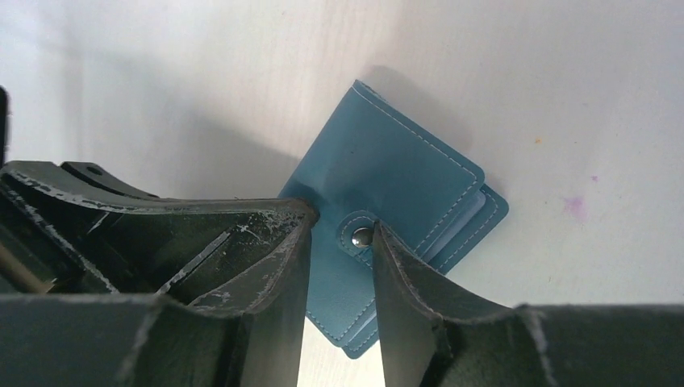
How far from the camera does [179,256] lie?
0.485ft

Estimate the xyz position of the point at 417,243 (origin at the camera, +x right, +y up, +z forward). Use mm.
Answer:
(29, -20, 141)

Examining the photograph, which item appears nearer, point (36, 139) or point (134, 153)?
point (134, 153)

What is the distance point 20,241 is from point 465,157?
171mm

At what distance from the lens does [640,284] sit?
0.405 ft

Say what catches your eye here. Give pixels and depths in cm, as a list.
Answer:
- card holder [395,173]: 14.0 cm

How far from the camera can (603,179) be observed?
12.4 centimetres

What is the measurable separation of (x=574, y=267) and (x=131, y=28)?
26.8cm

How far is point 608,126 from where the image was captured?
122 millimetres

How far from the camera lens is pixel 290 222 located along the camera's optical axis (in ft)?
0.489

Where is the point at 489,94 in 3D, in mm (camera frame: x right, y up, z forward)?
(57, 39, 136)

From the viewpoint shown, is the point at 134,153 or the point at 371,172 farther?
the point at 134,153

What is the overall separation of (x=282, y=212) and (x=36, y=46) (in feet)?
0.844

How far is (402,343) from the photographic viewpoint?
0.072 metres

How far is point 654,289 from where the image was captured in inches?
4.80

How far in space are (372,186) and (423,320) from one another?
9.2 cm

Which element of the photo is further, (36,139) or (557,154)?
(36,139)

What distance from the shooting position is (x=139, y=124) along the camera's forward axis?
0.220 meters
